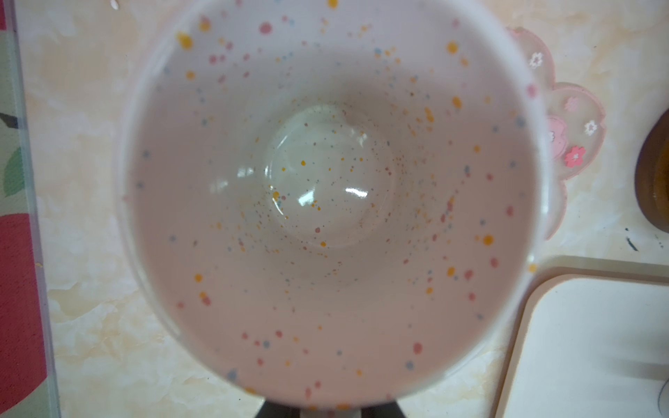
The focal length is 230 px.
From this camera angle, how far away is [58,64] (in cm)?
16.9

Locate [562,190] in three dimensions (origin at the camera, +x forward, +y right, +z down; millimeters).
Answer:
(186, 186, -11)

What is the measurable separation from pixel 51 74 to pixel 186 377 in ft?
0.83

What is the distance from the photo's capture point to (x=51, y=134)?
178mm

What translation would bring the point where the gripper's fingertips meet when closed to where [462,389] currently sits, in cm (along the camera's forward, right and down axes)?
(12.6, 12.6, 11.1)

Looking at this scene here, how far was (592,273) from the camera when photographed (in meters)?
0.20

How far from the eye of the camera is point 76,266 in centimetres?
19.7

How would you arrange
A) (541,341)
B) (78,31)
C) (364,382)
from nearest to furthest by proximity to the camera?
(364,382) → (78,31) → (541,341)

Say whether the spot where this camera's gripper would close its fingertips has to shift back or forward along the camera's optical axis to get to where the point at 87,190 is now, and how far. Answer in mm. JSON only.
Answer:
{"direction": "forward", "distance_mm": 91}

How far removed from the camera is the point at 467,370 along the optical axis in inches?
8.51

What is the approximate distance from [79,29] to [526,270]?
0.28 meters

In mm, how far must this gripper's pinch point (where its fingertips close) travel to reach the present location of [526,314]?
203

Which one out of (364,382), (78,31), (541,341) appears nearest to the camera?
(364,382)

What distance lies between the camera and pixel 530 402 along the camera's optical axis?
0.723 feet

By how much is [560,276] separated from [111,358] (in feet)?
1.30

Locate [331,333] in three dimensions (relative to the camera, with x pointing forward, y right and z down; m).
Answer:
(0.077, 0.001, 0.040)

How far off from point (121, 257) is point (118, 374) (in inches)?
4.31

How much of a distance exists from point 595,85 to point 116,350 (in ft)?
1.45

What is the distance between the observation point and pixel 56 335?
208 millimetres

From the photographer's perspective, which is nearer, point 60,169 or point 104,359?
point 60,169

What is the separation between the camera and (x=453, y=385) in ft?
0.72

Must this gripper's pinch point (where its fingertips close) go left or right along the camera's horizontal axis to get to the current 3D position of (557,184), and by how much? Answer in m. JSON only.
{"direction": "right", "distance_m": 0.182}

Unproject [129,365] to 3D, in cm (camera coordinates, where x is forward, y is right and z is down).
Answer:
(21.4, -18.3, 13.8)

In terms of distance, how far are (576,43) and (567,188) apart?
99 mm

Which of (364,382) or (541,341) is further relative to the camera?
(541,341)

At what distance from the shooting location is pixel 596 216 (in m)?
0.19

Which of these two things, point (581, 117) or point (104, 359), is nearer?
point (581, 117)
